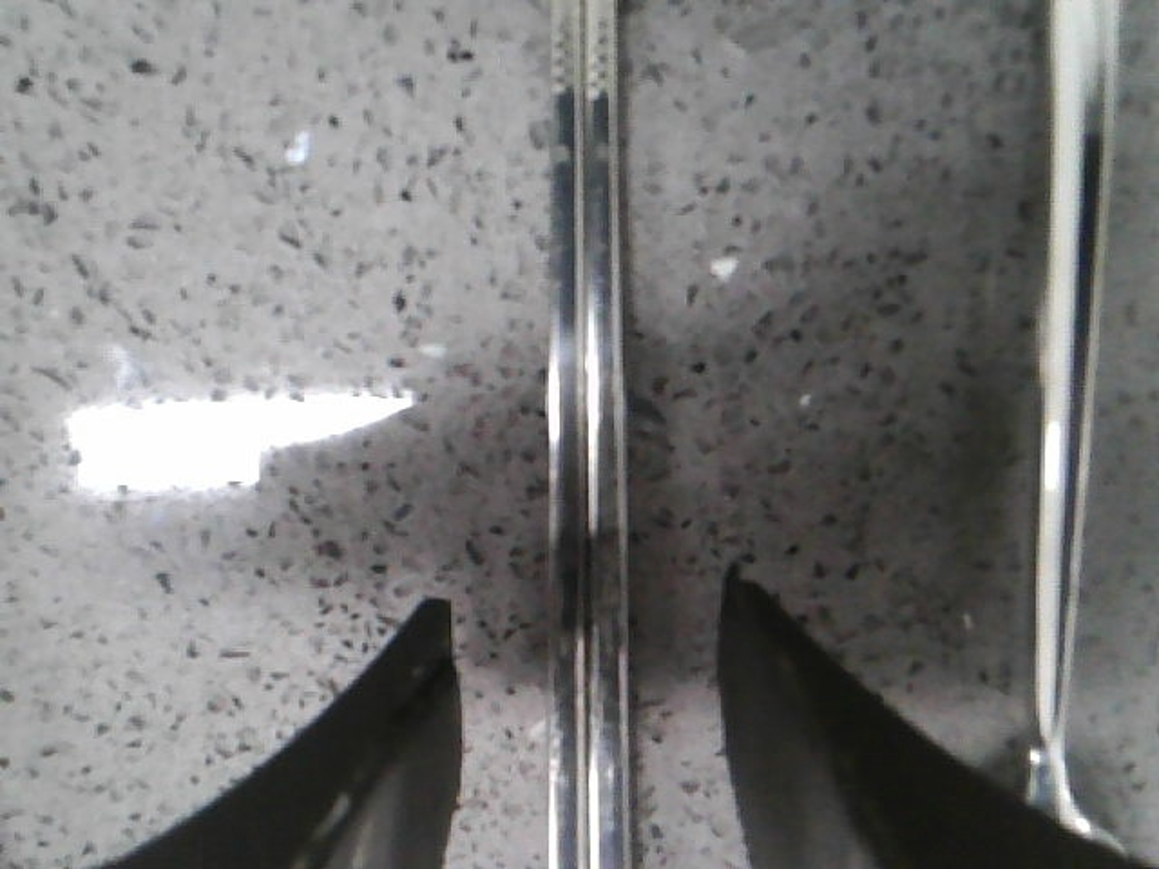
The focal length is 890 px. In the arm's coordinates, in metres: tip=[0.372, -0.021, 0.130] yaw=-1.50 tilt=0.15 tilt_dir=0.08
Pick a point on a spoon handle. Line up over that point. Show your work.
Spoon handle: at (1071, 362)
Spot straight below the gripper: (595, 607)
Gap right in the image: about 0.066 m
Gap up in the image: about 0.035 m
Image right, in the arm's axes = (cos(yaw), sin(yaw)) = (cos(-1.50), sin(-1.50)) = (0.071, -0.997)
Image up, in the arm's axes = (-sin(yaw), cos(yaw)) = (0.997, 0.071)
Move = gap right * image right + gap up * image up = 0.066 * (0.071, -0.997) + 0.035 * (0.997, 0.071) = (0.040, -0.063) m
Target = tip + move = (0.372, -0.021) + (0.040, -0.063) = (0.412, -0.084) m
Distance to move = sqrt(0.040^2 + (-0.063)^2) = 0.075 m
Lined up already (within 0.02 m)? 0.075 >= 0.02, so no
